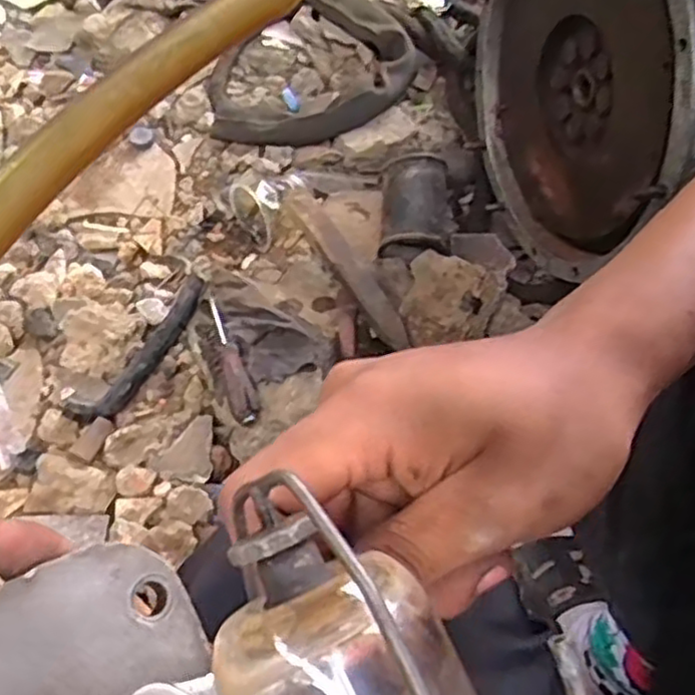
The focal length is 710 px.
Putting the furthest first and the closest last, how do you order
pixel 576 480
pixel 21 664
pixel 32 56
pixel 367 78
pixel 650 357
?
pixel 32 56 → pixel 367 78 → pixel 650 357 → pixel 576 480 → pixel 21 664

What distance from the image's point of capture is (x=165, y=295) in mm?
856

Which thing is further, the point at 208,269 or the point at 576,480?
the point at 208,269

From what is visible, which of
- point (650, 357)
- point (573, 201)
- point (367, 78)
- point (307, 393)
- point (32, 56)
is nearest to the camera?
point (650, 357)

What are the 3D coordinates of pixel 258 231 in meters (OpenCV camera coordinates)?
(-0.115, -0.150, 0.907)

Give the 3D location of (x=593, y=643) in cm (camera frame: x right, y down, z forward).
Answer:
(19.4, 23.3, 57.5)

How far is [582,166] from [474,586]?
1.868 ft

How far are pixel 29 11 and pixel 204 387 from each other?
2.266 ft

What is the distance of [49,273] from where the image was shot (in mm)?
852

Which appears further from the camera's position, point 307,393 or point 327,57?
point 327,57

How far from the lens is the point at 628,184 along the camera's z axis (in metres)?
0.62

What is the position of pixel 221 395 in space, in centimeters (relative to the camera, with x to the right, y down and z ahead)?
(-14.0, 5.2, 78.6)

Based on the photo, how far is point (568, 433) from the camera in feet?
0.67

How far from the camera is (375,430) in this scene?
0.20 metres

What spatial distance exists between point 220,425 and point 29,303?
27.9 cm

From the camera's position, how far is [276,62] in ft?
3.35

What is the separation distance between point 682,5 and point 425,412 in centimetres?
45.0

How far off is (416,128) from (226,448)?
19.00 inches

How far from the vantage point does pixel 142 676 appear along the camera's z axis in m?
0.18

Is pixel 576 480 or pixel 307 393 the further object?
pixel 307 393

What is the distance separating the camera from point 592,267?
0.69 meters

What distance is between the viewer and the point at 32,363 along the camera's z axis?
2.647ft

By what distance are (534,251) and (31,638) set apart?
693 mm
